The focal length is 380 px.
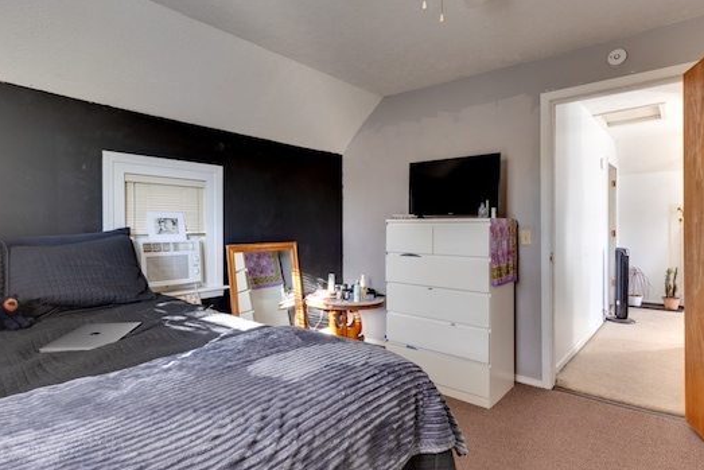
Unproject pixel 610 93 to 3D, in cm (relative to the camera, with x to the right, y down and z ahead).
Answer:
(166, -91, 255)

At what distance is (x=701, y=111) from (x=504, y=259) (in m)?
1.27

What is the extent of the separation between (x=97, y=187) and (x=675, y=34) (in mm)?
3519

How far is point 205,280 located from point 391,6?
217 centimetres

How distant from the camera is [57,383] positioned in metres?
0.94

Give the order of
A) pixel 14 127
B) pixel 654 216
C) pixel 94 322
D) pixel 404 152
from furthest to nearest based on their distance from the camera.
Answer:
pixel 654 216
pixel 404 152
pixel 14 127
pixel 94 322

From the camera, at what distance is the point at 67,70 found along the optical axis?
6.69 ft

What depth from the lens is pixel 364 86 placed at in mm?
3328

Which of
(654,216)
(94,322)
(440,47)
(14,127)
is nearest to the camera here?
(94,322)

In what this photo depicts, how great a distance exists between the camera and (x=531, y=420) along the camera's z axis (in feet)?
7.55

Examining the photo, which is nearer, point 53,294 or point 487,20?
point 53,294

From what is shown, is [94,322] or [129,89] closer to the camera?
[94,322]

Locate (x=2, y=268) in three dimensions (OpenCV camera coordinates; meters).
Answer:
(-1.54, 0.15, 1.65)

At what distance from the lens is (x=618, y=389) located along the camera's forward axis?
2.72 meters

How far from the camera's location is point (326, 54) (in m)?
2.67

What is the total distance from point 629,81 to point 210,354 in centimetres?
282

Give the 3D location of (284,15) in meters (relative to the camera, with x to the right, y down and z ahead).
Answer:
(-0.38, -1.23, 2.16)

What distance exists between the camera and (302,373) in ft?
3.18

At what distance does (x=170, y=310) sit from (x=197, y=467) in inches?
50.5

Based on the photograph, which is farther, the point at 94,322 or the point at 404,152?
the point at 404,152

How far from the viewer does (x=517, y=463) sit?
188 cm

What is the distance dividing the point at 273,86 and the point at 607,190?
4183mm

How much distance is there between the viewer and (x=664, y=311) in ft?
16.5
